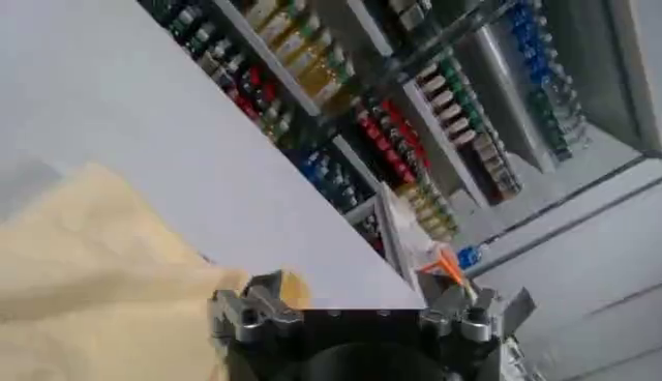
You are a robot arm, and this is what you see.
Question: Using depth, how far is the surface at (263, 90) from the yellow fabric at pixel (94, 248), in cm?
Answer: I get 120 centimeters.

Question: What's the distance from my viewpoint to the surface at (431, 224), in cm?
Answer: The camera is 174 centimeters from the surface at (431, 224).

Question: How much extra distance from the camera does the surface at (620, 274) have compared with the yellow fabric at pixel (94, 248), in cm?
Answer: 287 centimeters more distance.

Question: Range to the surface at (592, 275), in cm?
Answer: Roughly 311 centimeters.

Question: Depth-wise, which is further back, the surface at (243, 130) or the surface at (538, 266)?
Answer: The surface at (538, 266).

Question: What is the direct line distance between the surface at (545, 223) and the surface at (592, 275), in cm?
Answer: It comes to 83 centimeters.

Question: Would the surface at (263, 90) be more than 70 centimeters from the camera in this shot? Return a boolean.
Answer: true

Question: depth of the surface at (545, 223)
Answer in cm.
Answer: It's about 284 centimeters away.

